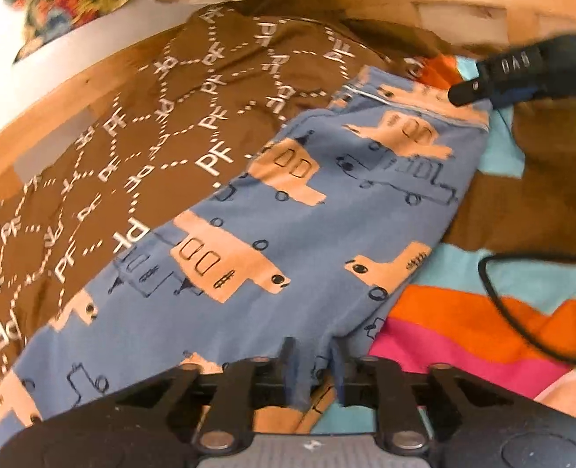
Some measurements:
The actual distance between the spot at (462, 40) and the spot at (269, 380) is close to 55.1 cm.
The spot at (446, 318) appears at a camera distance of 16.2 cm.
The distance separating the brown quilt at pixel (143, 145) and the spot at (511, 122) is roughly 39.2 cm.
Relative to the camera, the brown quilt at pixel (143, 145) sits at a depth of 36.2 cm.
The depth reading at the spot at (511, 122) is 24.1 cm.
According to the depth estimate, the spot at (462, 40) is 40.6 cm from the camera.
